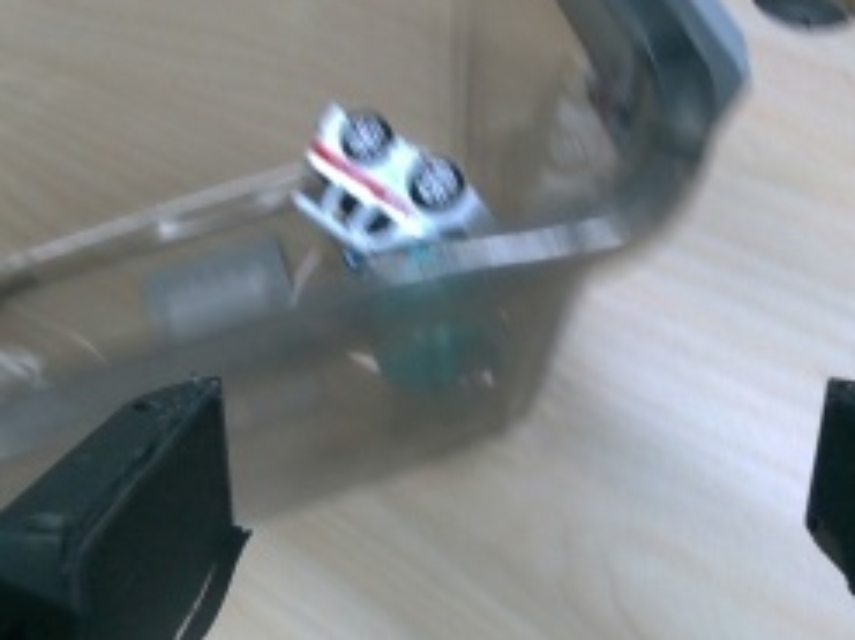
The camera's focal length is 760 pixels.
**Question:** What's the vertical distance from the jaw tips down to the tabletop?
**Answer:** 12.3 centimetres.

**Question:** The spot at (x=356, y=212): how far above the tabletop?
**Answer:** 3.1 centimetres.

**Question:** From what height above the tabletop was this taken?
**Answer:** 22.8 centimetres.

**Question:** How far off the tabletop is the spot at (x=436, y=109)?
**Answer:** 0.0 centimetres.

